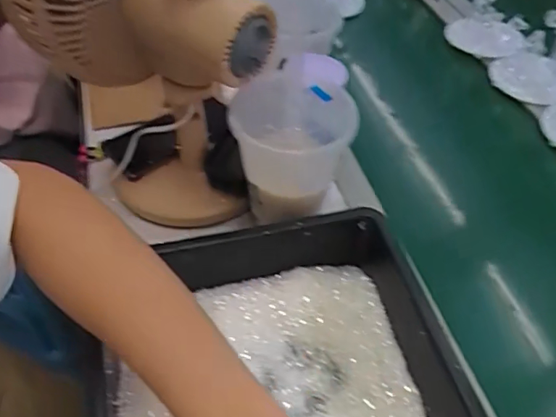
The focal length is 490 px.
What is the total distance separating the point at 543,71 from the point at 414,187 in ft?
0.955

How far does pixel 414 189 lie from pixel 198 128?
355mm

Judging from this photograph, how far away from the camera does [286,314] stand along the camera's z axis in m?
0.472

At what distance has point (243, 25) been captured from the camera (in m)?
0.396

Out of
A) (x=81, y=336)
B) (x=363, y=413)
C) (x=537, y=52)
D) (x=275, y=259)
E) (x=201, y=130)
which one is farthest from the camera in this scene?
(x=81, y=336)

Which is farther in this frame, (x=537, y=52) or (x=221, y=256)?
(x=537, y=52)

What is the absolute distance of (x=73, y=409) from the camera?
28.39 inches

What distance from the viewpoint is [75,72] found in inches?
18.87

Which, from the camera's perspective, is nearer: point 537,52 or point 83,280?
point 83,280

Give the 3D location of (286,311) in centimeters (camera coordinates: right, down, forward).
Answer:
(0.8, 9.9, 47.3)

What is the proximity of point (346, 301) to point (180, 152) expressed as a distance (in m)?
0.257

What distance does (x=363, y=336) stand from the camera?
0.459 metres

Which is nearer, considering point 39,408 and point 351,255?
point 351,255

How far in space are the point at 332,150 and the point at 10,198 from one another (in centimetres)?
25.4

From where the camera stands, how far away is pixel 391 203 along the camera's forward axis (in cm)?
76.7

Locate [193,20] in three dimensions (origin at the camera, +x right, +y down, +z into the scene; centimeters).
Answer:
(-7.1, -15.9, 41.8)

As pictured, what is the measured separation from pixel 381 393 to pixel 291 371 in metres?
0.082

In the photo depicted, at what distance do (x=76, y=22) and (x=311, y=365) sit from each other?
36.1cm

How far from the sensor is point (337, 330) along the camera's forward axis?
465 millimetres

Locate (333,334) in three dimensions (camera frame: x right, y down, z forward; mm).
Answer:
(52, 119, 464)

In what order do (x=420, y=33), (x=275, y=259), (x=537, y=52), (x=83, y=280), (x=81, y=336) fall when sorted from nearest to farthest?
(x=83, y=280)
(x=275, y=259)
(x=537, y=52)
(x=420, y=33)
(x=81, y=336)

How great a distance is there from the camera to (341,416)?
1.375 feet

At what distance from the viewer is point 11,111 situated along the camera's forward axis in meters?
0.805
